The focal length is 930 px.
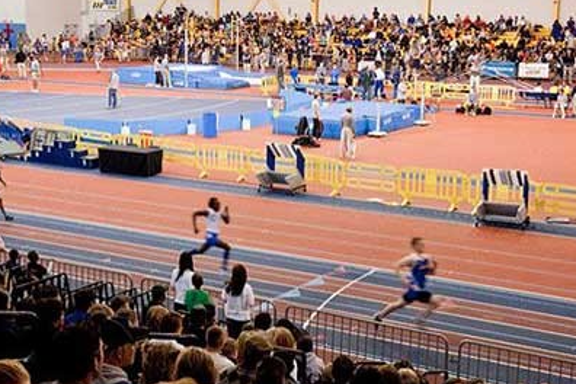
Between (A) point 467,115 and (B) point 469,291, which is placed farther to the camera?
(A) point 467,115

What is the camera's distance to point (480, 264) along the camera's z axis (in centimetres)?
1896

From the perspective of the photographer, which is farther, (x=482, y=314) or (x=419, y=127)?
(x=419, y=127)

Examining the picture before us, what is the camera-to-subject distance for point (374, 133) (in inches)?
1373

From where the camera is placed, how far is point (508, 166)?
28.8 meters

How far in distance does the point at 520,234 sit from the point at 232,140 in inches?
566

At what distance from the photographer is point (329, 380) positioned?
335 inches

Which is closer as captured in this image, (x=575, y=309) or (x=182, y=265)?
(x=182, y=265)

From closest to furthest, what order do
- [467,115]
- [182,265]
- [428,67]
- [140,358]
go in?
[140,358]
[182,265]
[467,115]
[428,67]

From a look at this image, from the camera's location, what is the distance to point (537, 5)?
56845 mm

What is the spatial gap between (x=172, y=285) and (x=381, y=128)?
22.4 m

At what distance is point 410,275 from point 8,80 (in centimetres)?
4534

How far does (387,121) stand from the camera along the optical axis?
36.0 meters

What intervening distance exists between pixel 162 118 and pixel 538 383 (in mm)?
27369

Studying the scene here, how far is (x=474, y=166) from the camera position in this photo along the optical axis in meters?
28.6

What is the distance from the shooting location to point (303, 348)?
33.5 feet

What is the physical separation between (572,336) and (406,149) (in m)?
17.3

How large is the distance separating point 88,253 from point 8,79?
3988cm

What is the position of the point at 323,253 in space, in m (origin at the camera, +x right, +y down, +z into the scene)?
(0.73, 1.28, 19.38)

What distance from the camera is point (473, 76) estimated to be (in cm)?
4365

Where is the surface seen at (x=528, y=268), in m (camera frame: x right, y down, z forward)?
(4.75, 1.51, 18.72)

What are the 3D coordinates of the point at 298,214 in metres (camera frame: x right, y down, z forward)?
(0.26, 0.55, 22.64)

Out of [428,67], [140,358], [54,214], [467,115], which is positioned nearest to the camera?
[140,358]
